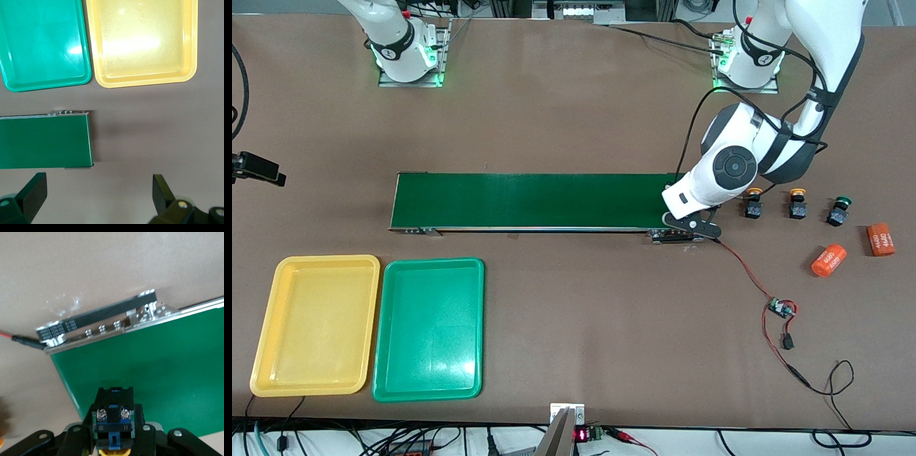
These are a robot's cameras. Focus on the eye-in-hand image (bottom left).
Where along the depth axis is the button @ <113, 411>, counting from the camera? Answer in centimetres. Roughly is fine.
About 12 cm.
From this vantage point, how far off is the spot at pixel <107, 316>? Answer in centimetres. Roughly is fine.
About 18 cm.
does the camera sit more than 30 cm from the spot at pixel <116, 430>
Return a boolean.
False
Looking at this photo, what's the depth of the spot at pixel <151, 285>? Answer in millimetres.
About 218 mm.
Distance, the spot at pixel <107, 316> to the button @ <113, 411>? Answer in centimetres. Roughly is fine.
About 10 cm.
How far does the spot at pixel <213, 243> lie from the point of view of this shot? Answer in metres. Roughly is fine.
About 0.20 m.
